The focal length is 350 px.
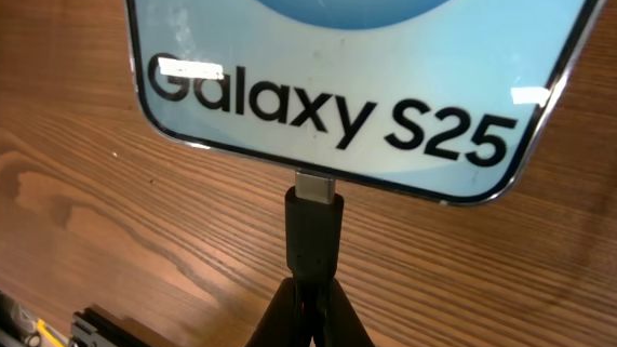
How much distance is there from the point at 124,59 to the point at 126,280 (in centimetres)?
26.1

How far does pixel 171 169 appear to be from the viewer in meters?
0.384

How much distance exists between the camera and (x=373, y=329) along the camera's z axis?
296 millimetres

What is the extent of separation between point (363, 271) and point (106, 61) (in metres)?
0.390

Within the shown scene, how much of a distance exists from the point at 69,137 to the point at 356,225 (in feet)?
1.296

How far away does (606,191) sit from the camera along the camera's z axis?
9.02 inches

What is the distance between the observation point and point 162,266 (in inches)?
15.40

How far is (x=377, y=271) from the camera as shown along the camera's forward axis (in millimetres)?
293

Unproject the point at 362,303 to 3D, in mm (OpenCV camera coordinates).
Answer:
(46, 110, 299)

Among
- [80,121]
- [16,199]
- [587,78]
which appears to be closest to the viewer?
[587,78]

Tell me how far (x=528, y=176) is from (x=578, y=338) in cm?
11.4

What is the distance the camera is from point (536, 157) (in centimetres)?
24.5

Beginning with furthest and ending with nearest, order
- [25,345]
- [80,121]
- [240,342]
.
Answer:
1. [25,345]
2. [80,121]
3. [240,342]

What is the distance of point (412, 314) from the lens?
28.2cm

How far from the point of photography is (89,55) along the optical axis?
439 mm

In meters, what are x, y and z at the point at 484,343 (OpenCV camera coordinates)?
(0.132, 0.127, 0.262)

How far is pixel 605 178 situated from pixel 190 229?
35.8cm

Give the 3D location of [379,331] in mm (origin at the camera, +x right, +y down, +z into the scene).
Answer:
(59, 131, 294)

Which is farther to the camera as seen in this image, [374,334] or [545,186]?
[374,334]

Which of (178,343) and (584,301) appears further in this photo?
(178,343)

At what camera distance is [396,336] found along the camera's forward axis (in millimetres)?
288

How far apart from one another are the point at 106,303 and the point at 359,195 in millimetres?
348
